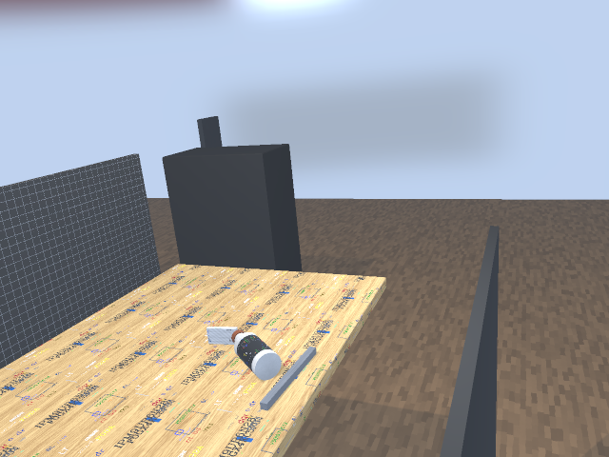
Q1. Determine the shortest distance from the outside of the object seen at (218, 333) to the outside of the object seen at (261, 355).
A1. 14 mm.

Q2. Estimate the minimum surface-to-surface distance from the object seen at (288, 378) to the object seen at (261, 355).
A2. 17 mm.

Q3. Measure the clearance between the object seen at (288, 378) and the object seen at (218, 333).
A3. 161 mm.

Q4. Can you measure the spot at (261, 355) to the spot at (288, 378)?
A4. 64 mm.

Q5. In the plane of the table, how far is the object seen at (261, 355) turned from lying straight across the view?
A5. 60°.

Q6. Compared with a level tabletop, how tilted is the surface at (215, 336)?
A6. 90°.

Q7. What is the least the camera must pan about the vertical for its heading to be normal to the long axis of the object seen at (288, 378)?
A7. 63°.

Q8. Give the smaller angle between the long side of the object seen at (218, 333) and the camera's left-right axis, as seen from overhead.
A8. 13°.

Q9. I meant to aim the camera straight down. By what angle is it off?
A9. 74°.

